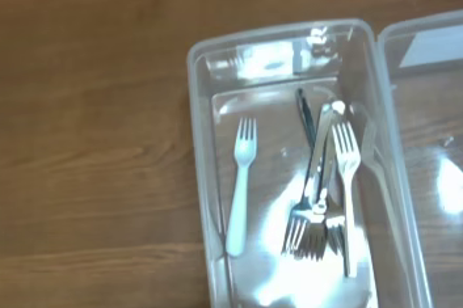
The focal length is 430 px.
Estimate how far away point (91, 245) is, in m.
0.504
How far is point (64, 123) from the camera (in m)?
0.536
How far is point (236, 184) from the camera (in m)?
0.493
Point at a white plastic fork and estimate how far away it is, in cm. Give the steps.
Position in the image: (247, 131)
Edge pixels: (235, 256), (248, 118)
Size in the image = √((248 - 235)² + (256 - 118)²) = 139 px
Actual size ≈ 16.7 cm
Depth = focal length × actual size / size in the image = 430 × 16.7 / 139 = 51.7 cm
